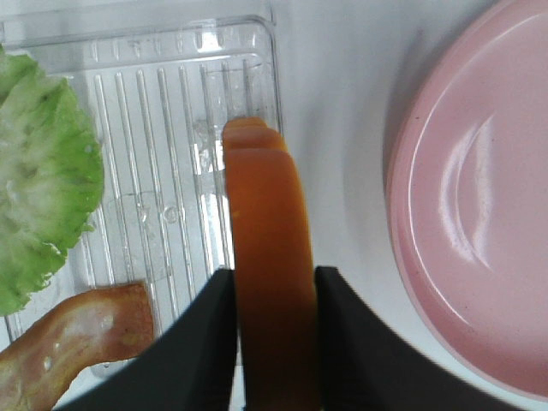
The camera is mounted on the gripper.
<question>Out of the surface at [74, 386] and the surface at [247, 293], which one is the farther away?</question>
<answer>The surface at [74, 386].</answer>
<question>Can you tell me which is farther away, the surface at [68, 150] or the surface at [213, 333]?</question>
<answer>The surface at [68, 150].</answer>
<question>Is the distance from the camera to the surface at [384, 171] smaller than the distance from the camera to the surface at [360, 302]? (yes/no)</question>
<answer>No.</answer>
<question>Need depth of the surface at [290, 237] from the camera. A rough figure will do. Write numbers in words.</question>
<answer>Nine centimetres.</answer>
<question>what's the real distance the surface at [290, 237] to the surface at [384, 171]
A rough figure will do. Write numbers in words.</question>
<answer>Fifteen centimetres.</answer>
